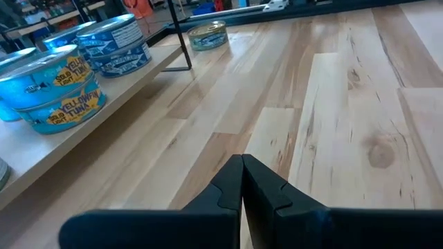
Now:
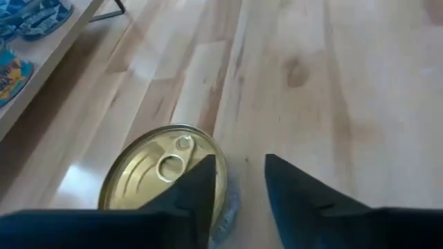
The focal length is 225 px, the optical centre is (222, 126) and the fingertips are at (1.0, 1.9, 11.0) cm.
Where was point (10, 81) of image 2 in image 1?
[86, 107]
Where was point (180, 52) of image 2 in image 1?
[245, 111]
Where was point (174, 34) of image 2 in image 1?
[239, 95]
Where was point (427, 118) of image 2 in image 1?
out of view
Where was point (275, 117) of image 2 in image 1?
[359, 197]
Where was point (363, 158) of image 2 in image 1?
out of view
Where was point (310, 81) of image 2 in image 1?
[395, 165]
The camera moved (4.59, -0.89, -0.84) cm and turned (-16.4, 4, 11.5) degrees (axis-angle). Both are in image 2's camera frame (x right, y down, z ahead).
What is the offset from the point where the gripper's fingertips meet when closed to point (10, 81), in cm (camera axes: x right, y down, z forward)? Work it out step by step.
Match in image 1: (86, 107)
Lens distortion: small
Without the rotation = (86, 107) rotated by (16.4, -4, -11.5) degrees = (48, 70)
Shift in x = 48 - 10 = 38 px
Pixels from centre = 48 - 222 = -174 px
Depth = (focal length * move right - pixels from centre * move ahead) / shift = (225 * 4.59 - (-174) * (-0.84)) / 38 = (1032.75 - 146.16) / 38 = 886.59 / 38 = 23.3 cm
Right of the camera ~ -22.3 cm
Down from the camera ~ -4.7 cm
From the fingertips = (right, down, depth) - fingertips = (-22.3, -4.7, 23.3) - (1.0, 1.9, 11.0) = (-23.3, -6.6, 12.3) cm
Between the fingers? no
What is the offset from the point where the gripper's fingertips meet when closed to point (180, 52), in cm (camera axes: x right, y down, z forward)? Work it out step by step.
Match in image 1: (245, 111)
Lens distortion: small
Without the rotation = (245, 111) rotated by (16.4, -4, -11.5) degrees = (220, 41)
Shift in x = 220 - 180 = 40 px
Pixels from centre = 220 - 222 = -2 px
Depth = (focal length * move right - pixels from centre * move ahead) / shift = (225 * 4.59 - (-2) * (-0.84)) / 40 = (1032.75 - 1.68) / 40 = 1031.07 / 40 = 25.8 cm
Right of the camera = (x - centre x) * depth / focal length = (180 - 222) * 25.8 / 225 = -4.8 cm
Down from the camera = (y - centre y) * depth / focal length = (52 - 126) * 25.8 / 225 = -8.5 cm
From the fingertips = (right, down, depth) - fingertips = (-4.8, -8.5, 25.8) - (1.0, 1.9, 11.0) = (-5.8, -10.4, 14.8) cm
Between the fingers? no
